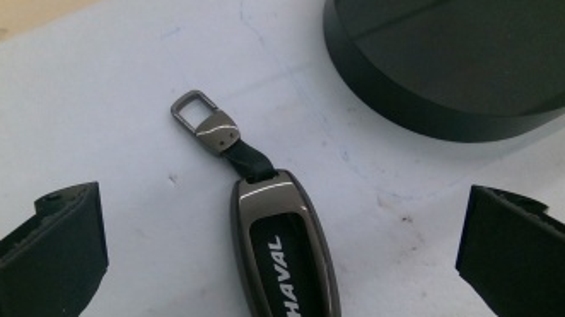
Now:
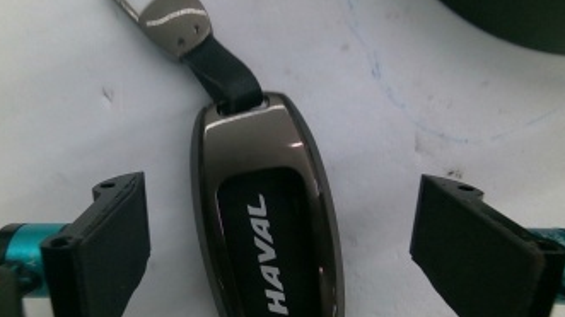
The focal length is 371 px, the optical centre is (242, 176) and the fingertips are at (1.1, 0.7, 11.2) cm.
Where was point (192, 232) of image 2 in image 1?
[231, 264]
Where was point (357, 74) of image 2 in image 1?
[333, 159]
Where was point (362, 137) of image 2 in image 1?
[341, 198]
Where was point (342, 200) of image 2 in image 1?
[332, 241]
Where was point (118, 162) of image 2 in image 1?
[180, 221]
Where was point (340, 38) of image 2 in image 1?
[320, 138]
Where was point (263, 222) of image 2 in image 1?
[279, 254]
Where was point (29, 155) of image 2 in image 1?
[119, 219]
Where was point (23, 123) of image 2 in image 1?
[116, 198]
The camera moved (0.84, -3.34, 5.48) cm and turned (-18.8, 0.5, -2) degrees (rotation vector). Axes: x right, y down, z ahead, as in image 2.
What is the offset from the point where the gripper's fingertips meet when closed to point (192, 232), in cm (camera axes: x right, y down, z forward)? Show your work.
Same point in image 1: (231, 264)
Lens distortion: small
Without the rotation = (231, 264) rotated by (18.8, -0.5, 2) degrees = (227, 140)
Shift in y = 140 - 232 = -92 px
Pixels from centre = 140 - 176 = -36 px
Depth = (focal length * move down - pixels from centre * move ahead) / shift = (371 * (-3.34) - (-36) * 5.48) / (-92) = (-1239.14 - (-197.28)) / (-92) = -1041.86 / (-92) = 11.3 cm
Right of the camera = (x - centre x) * depth / focal length = (192 - 242) * 11.3 / 371 = -1.5 cm
Down from the camera = (y - centre y) * depth / focal length = (232 - 176) * 11.3 / 371 = 1.7 cm
From the fingertips = (right, down, depth) - fingertips = (-1.5, 1.7, 11.3) - (1.1, 0.7, 11.2) = (-2.6, 1.0, 0.1) cm
Would the fingertips close on that exact spot? maybe
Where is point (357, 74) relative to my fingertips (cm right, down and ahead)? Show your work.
Same point in image 1: (333, 159)
Lens distortion: small
Without the rotation = (333, 159) rotated by (18.8, -0.5, 2) degrees = (339, 34)
Shift in y = 34 - 74 = -40 px
Pixels from centre = 34 - 176 = -142 px
Depth = (focal length * move down - pixels from centre * move ahead) / shift = (371 * (-3.34) - (-142) * 5.48) / (-40) = (-1239.14 - (-778.16)) / (-40) = -460.98 / (-40) = 11.5 cm
Right of the camera = (x - centre x) * depth / focal length = (357 - 242) * 11.5 / 371 = 3.6 cm
Down from the camera = (y - centre y) * depth / focal length = (74 - 176) * 11.5 / 371 = -3.2 cm
From the fingertips = (right, down, depth) - fingertips = (3.6, -3.2, 11.5) - (1.1, 0.7, 11.2) = (2.5, -3.9, 0.3) cm
Would the fingertips close on that exact spot? no
